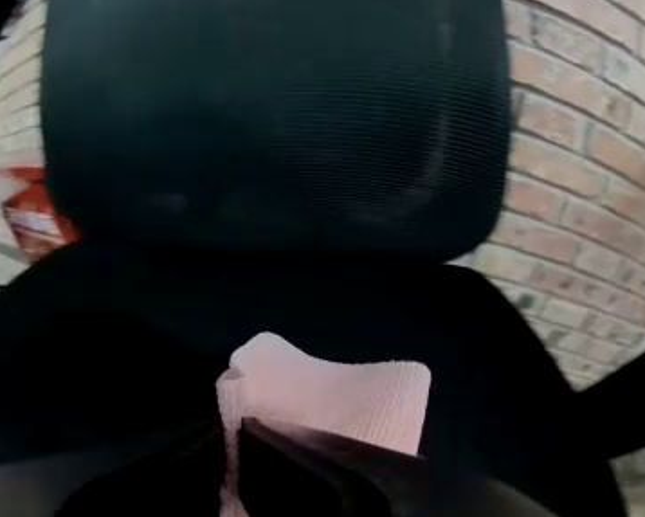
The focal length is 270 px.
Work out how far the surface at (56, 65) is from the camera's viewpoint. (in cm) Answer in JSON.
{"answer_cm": 15.4}
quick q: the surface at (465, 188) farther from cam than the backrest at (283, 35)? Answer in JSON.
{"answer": true}
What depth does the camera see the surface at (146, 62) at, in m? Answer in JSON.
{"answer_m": 0.181}
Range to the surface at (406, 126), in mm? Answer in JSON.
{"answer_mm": 241}
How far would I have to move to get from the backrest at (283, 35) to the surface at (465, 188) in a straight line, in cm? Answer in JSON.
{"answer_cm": 21.7}
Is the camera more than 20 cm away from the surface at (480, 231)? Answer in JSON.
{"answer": true}
